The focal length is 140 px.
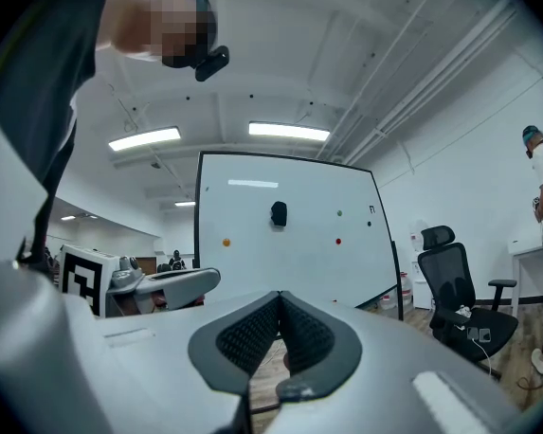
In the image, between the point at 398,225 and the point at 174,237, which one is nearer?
the point at 398,225

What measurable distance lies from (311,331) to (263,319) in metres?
0.03

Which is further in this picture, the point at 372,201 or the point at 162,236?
the point at 162,236

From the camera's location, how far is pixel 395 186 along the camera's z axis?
212.6 cm

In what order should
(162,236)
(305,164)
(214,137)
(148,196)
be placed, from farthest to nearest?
(162,236) > (148,196) > (214,137) > (305,164)

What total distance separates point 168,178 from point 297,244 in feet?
15.09

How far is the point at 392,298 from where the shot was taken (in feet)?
5.13

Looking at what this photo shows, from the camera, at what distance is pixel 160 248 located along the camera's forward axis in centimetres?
438.0

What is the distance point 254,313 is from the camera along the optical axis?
0.08m

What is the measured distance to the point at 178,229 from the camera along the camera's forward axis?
4.75m

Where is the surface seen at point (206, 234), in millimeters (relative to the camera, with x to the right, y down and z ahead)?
(-283, 75, 590)

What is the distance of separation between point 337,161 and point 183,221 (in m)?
5.38

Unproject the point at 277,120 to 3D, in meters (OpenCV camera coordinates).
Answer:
(0.098, -1.973, 2.625)

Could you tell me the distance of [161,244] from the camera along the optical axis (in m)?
4.43

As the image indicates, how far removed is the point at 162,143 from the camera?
8.635 feet

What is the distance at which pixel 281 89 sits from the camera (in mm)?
1966

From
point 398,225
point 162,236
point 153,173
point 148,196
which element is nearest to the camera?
point 398,225

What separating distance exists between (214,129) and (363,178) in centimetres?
298.2

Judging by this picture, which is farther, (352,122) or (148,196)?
(148,196)

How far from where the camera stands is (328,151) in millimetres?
3137

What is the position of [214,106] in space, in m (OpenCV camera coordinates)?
(-1.058, -2.017, 2.173)

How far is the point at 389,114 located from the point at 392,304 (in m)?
2.94

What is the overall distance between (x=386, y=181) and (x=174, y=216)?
6450 millimetres
